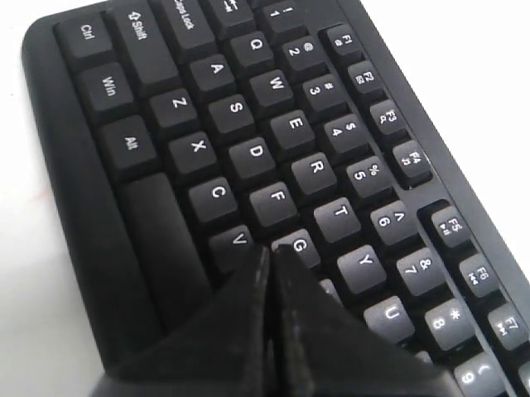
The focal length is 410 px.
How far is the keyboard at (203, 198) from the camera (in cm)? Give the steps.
Actual size ≈ 15.8 cm
Endpoints: (55, 198), (477, 198)
Size in the image = 477 − 55 = 422 px
Distance from the camera = focal length × actual size ÷ size in the image = 410 × 15.8 ÷ 422 = 15.4 cm
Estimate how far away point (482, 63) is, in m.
0.21
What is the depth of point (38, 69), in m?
0.16
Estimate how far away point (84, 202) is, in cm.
14.3
